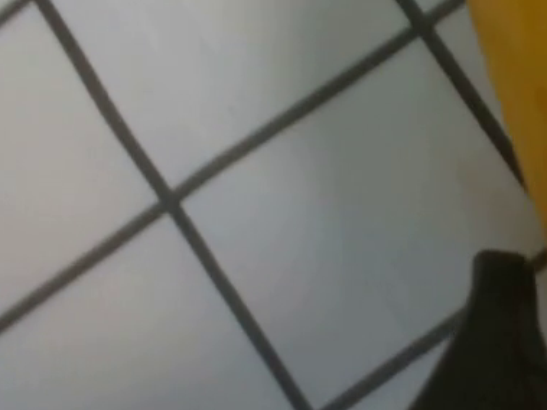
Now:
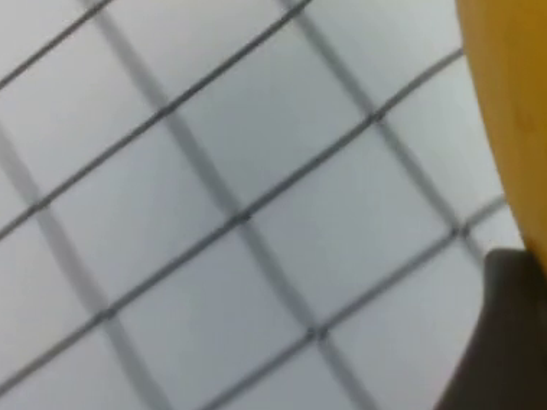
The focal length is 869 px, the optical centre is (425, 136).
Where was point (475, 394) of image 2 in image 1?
on the gripper
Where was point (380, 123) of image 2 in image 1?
out of view
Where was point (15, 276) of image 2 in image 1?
out of view
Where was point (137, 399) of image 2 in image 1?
out of view
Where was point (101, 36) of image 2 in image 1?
out of view
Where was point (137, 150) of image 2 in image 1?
out of view
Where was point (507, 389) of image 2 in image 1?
on the gripper
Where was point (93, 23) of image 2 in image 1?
out of view
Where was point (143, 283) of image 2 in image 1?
out of view
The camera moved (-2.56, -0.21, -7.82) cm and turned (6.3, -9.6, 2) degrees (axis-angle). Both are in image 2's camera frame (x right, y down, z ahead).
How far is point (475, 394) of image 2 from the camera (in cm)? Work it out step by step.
Same point in image 1: it moves with the camera, so can't triangulate
Estimated depth ≈ 7.9 cm
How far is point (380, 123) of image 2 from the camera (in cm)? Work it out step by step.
Same point in image 1: out of view, so can't triangulate
Estimated depth ≈ 23.6 cm
